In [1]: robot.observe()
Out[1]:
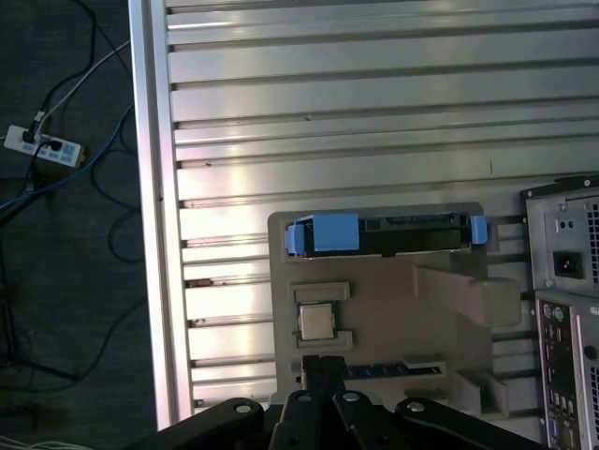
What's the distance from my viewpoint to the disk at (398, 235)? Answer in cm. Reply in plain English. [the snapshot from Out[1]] Depth: 21.9 cm.
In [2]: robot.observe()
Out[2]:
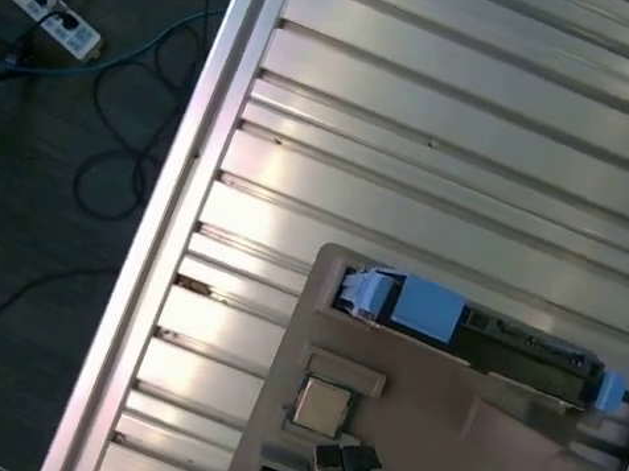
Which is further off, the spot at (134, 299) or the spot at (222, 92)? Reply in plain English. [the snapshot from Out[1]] The spot at (134, 299), it's more distant.
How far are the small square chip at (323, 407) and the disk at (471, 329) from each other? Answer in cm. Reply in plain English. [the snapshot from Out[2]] My estimate is 16.0 cm.
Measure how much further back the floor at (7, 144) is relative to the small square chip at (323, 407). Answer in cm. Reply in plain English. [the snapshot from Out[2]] 85.6 cm more distance.
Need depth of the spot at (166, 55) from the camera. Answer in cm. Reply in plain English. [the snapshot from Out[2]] It's 124.0 cm away.
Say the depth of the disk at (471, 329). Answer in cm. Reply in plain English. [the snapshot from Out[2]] Its depth is about 21.7 cm.
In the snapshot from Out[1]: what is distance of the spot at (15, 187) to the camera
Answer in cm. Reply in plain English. Its depth is about 114.8 cm.
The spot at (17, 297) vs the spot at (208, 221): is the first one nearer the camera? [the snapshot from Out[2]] no
